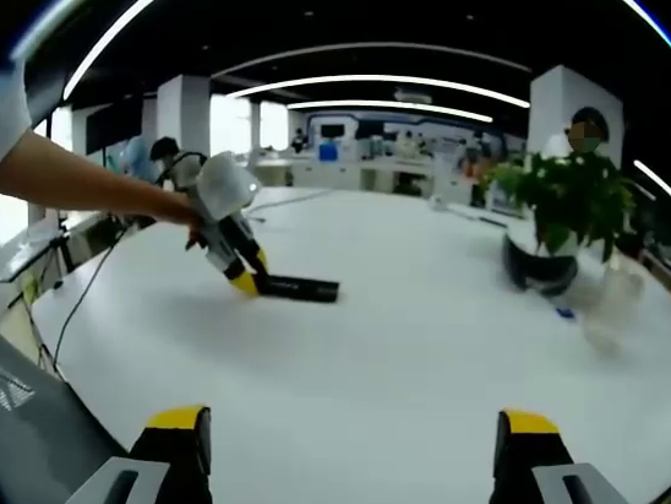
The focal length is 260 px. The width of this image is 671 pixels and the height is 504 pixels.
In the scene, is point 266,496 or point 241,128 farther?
point 241,128

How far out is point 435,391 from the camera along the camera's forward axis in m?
0.22

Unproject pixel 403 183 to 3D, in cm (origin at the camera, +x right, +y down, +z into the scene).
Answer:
(98.8, -103.7, 367.0)

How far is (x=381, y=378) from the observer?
0.24 metres

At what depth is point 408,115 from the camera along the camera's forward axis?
14.952 feet

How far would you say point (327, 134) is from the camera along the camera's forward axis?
4.98 meters

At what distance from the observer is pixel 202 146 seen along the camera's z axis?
3.56 meters

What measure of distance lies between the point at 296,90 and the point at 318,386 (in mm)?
5915

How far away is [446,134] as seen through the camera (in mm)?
4280

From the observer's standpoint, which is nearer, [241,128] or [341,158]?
[341,158]

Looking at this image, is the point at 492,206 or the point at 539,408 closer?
the point at 539,408

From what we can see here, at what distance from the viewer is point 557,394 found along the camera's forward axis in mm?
183

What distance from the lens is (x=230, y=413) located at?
0.20 meters

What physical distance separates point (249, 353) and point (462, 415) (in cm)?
24.0

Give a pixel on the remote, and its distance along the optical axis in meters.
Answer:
(300, 290), 0.373 meters

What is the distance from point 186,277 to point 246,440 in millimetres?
357

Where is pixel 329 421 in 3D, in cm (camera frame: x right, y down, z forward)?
(-0.7, 14.9, 19.5)

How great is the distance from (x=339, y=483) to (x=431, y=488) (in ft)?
0.24
